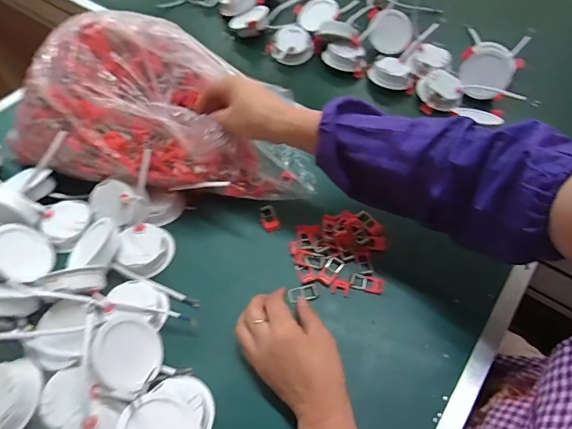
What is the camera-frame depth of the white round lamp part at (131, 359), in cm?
39.2
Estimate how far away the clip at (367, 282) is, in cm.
46.4
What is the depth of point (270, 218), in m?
0.516
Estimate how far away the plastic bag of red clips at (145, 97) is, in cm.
50.9
